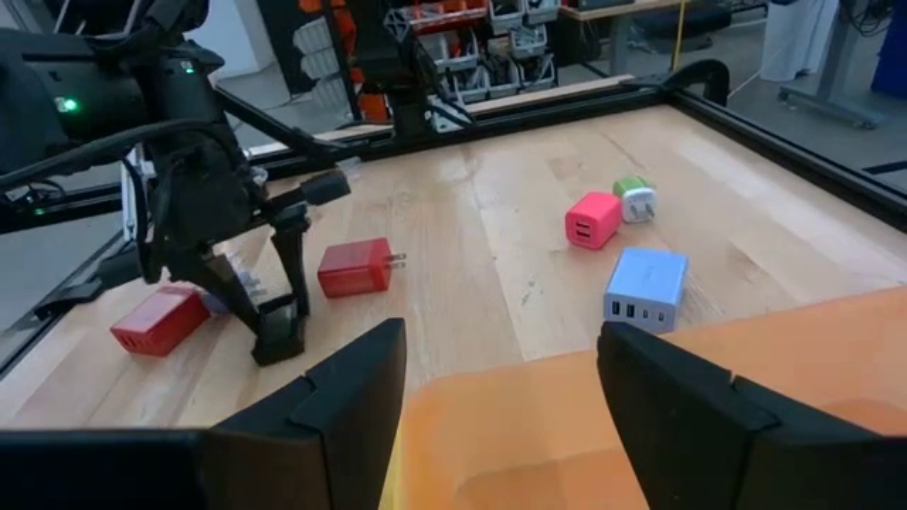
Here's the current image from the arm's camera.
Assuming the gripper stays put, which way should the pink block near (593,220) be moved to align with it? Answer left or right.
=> left
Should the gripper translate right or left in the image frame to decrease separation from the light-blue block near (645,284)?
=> right
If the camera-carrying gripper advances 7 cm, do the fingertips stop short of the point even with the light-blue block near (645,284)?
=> yes
